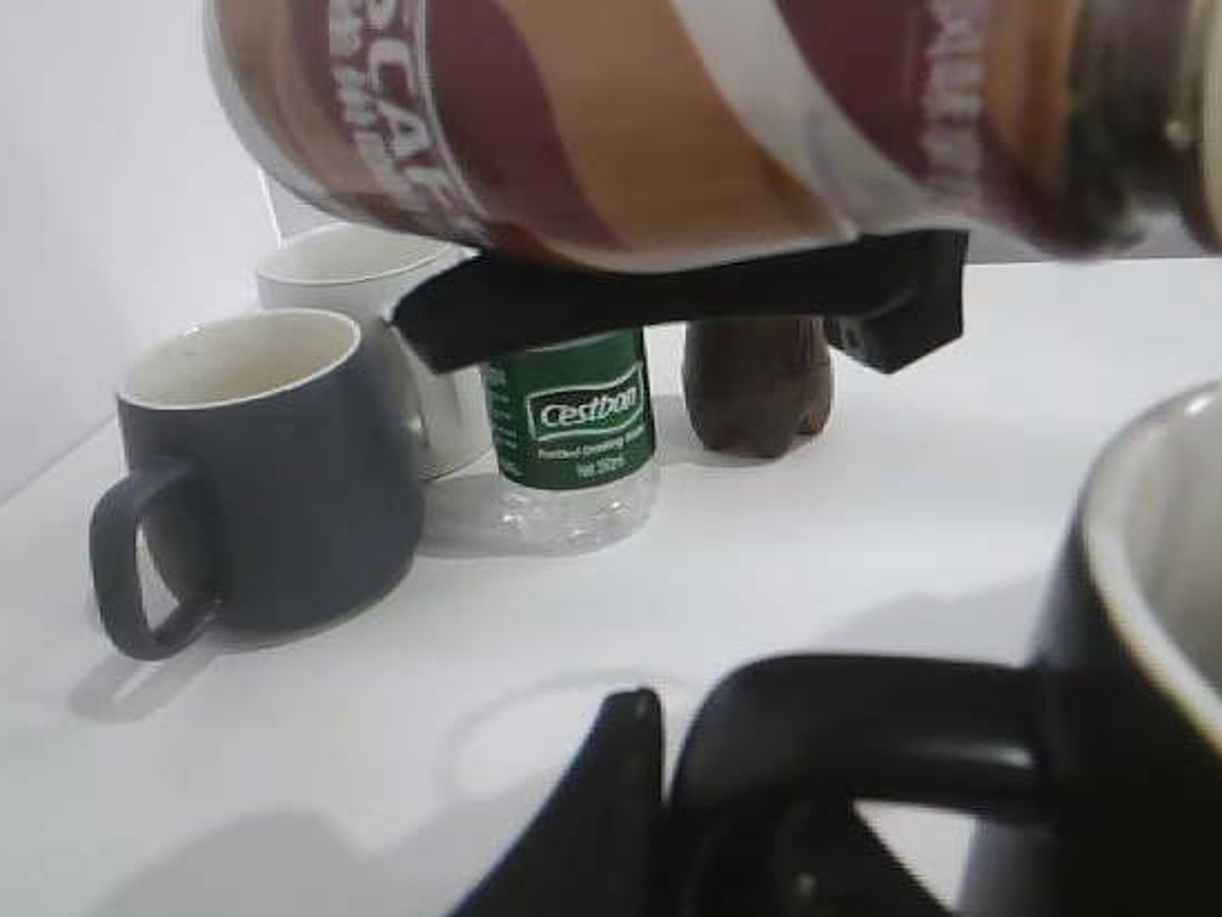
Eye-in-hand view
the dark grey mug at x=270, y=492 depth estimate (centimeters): 33.7
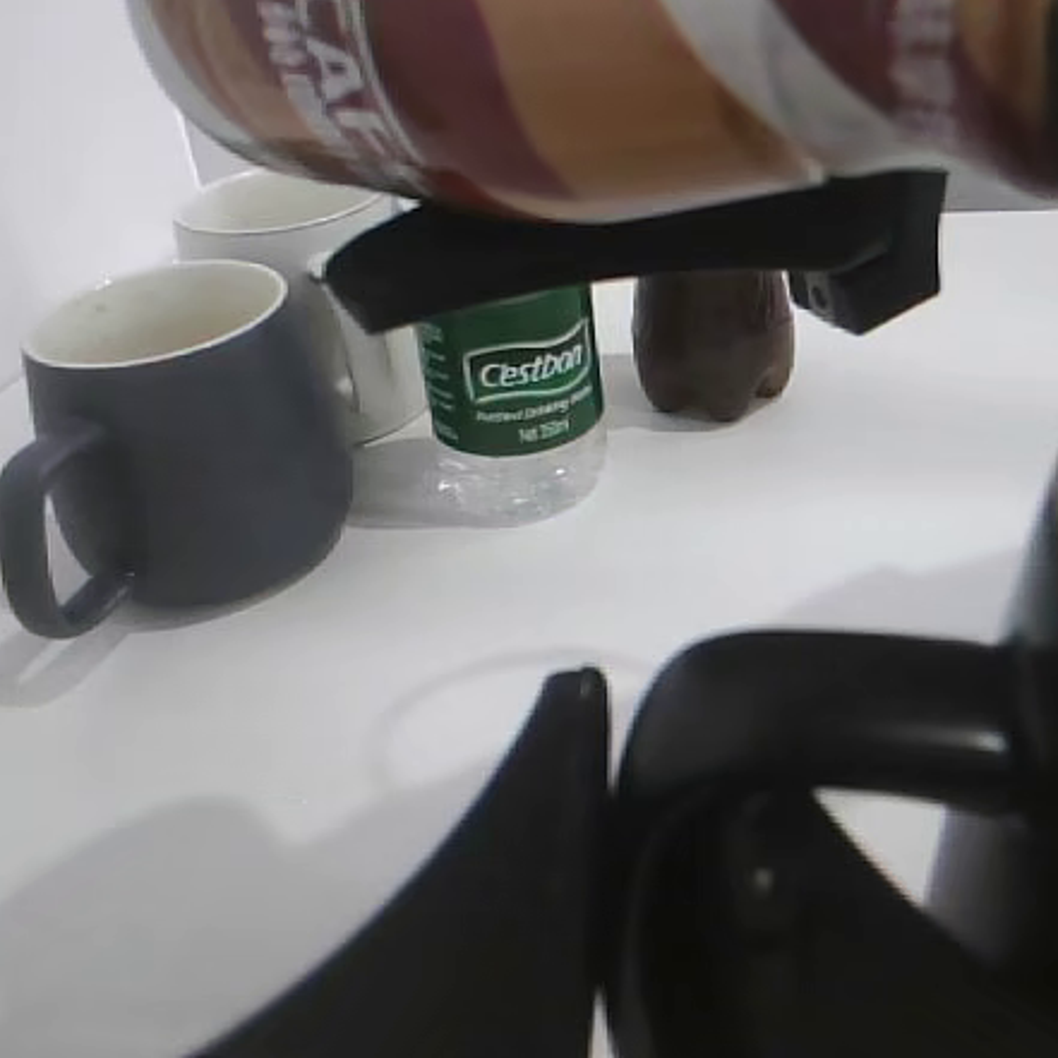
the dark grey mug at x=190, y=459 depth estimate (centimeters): 33.8
